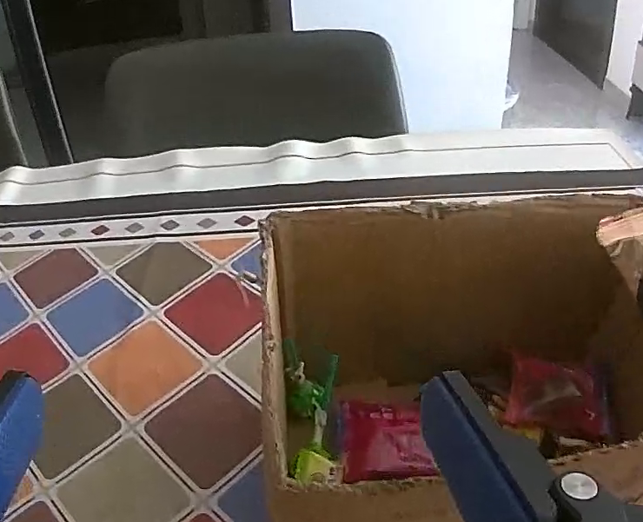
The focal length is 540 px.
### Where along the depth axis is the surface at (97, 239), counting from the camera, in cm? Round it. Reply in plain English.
The estimated depth of the surface at (97, 239) from the camera is 48 centimetres.

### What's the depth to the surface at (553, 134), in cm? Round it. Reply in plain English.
The distance from the camera to the surface at (553, 134) is 62 centimetres.

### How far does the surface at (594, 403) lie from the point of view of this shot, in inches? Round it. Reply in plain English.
The estimated depth of the surface at (594, 403) from the camera is 12 inches.

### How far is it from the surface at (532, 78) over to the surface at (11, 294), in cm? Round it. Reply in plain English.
The estimated distance from the surface at (11, 294) to the surface at (532, 78) is 276 centimetres.

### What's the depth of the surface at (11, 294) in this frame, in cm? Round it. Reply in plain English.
The surface at (11, 294) appears at a camera distance of 42 centimetres.

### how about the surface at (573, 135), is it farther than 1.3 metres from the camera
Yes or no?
No.

